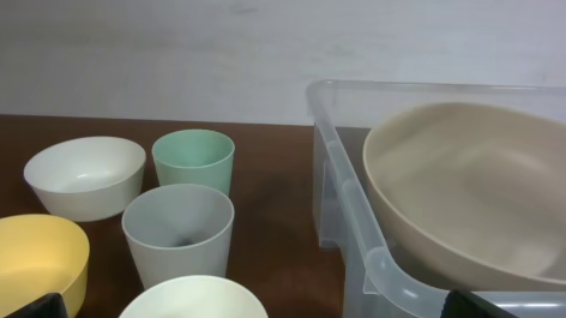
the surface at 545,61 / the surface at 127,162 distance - 24.0 inches
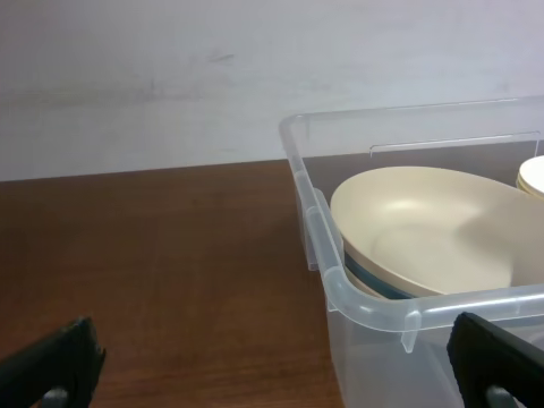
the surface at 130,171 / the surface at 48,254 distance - 9.0 inches
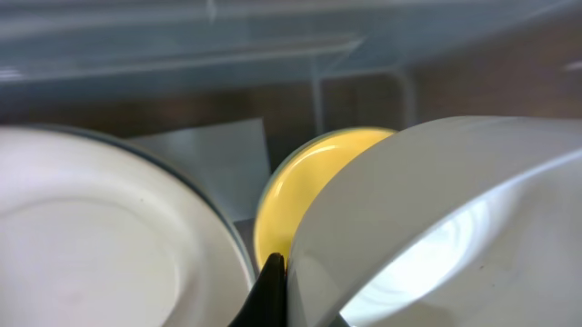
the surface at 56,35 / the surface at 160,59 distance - 2.3 inches
